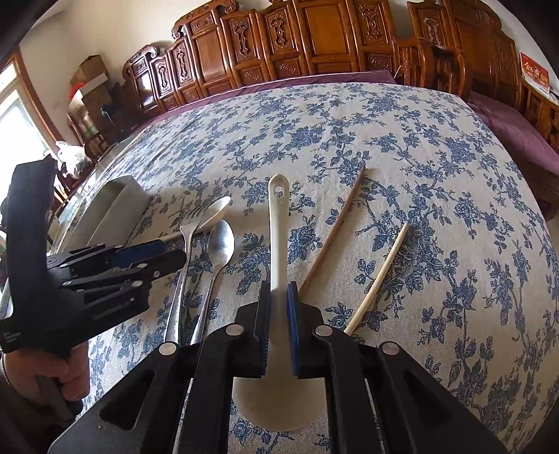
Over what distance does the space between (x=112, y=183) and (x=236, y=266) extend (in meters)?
0.31

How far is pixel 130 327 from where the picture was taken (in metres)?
0.17

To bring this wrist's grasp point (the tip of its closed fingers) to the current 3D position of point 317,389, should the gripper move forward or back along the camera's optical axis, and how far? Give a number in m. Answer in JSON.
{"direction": "back", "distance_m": 0.033}

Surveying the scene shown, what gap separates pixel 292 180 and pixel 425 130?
0.22m

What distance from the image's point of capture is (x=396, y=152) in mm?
221

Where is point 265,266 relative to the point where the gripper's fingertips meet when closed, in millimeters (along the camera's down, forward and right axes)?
(-10, 50, -12)

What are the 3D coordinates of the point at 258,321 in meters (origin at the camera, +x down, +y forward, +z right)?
(0.036, 0.085, -0.008)

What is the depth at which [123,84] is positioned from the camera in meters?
1.17

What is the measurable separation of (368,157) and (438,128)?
16.1 centimetres

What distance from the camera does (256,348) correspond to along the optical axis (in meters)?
0.07

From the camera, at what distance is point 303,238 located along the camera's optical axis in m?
0.19

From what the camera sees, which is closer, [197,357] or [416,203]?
[197,357]

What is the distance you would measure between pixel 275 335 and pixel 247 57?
132.4cm

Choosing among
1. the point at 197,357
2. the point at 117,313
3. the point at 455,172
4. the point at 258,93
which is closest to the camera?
the point at 197,357

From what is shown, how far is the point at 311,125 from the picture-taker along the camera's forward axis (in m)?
0.30

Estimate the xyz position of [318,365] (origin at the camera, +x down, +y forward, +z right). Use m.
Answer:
(0.046, 0.065, 0.014)

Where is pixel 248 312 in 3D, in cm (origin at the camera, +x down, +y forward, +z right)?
(3.5, 9.2, -1.3)

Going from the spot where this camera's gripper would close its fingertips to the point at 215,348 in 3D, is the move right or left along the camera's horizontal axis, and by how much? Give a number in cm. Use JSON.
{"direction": "left", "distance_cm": 2.3}

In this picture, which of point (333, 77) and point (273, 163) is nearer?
point (273, 163)

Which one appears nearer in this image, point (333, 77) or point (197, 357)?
point (197, 357)

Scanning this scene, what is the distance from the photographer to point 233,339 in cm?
7.2

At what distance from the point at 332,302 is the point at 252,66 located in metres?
1.28

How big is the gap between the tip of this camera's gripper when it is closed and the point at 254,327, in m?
0.05

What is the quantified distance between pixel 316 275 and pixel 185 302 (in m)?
0.12

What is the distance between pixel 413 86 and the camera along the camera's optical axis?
48.6 cm

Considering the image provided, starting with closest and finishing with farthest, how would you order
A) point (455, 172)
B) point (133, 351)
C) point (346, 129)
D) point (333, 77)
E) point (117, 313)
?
point (117, 313) → point (133, 351) → point (455, 172) → point (346, 129) → point (333, 77)

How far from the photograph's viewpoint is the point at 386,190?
19.2 centimetres
